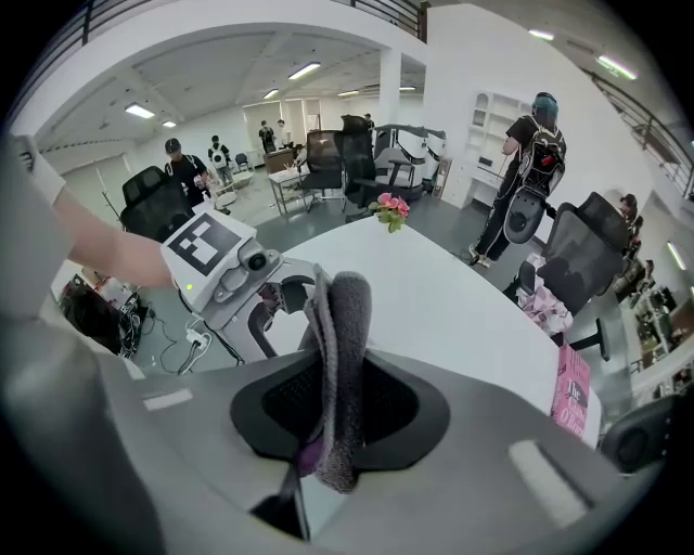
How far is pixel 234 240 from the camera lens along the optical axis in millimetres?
133

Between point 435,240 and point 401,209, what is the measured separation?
1580 millimetres

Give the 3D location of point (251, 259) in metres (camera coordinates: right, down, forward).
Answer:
(-0.086, -0.010, 0.137)

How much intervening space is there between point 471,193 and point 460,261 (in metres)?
2.705

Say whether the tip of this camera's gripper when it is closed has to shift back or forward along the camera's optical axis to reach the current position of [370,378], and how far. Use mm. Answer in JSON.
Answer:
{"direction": "back", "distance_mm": 29}

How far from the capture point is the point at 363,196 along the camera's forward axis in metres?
1.404

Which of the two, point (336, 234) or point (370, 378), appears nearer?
point (370, 378)

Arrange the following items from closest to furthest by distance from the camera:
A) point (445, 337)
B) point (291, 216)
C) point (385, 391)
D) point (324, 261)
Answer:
point (385, 391), point (445, 337), point (324, 261), point (291, 216)

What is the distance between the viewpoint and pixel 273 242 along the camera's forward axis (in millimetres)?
1839

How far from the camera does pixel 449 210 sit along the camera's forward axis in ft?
7.221

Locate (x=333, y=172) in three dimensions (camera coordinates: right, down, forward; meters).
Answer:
(-0.154, -1.266, 1.946)

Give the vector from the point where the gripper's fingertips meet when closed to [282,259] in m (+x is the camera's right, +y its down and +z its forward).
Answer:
(-0.063, -0.065, 0.070)

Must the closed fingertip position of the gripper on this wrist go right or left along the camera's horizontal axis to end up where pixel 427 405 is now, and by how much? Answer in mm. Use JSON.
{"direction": "right", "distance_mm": 37}

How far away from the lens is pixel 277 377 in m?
0.059

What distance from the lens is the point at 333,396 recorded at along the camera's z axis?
7.5cm

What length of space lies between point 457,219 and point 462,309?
2.306m

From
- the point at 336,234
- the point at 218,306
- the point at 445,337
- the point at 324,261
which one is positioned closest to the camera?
the point at 218,306

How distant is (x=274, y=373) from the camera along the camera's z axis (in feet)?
0.199

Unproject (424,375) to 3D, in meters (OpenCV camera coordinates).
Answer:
(0.034, 0.046, 0.060)

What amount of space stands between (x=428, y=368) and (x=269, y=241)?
2.069 meters

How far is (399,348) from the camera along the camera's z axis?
30.7 cm

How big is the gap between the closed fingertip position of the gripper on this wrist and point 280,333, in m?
0.272

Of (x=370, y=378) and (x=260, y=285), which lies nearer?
(x=370, y=378)

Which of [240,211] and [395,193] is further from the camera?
[240,211]

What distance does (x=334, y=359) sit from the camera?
0.259 feet

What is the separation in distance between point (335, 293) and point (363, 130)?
1.842m

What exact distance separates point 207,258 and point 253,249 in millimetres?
41
